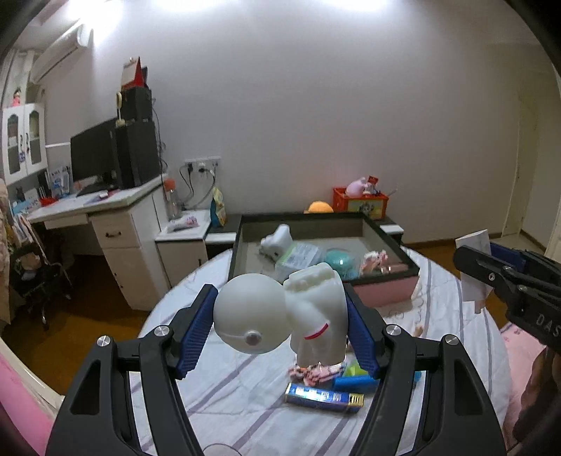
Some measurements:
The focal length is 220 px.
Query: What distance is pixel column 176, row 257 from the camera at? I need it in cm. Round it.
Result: Maybe 114 cm.
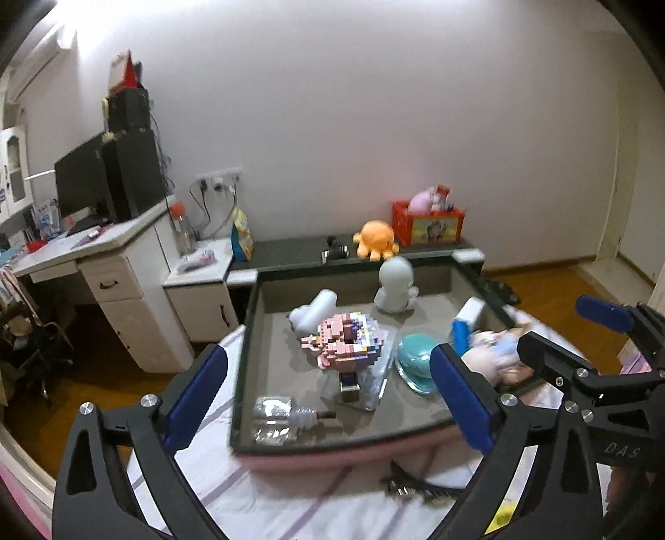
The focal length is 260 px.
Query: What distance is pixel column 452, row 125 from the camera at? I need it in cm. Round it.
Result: Maybe 107 cm.
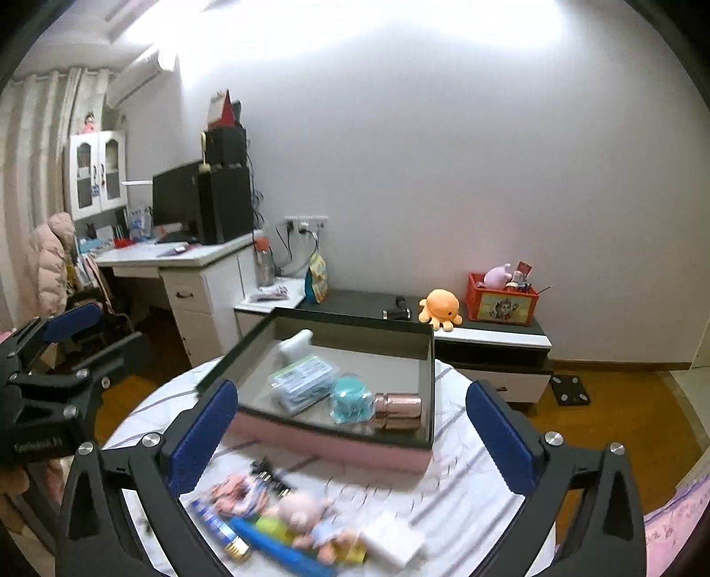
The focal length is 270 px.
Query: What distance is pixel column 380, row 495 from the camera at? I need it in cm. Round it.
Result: Maybe 23 cm.
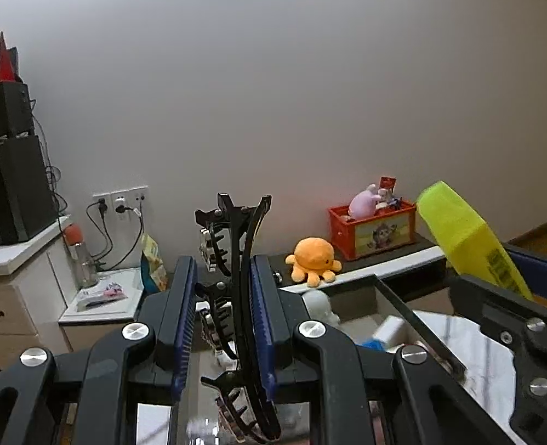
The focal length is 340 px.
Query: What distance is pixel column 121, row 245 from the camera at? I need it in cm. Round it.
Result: Maybe 133 cm.
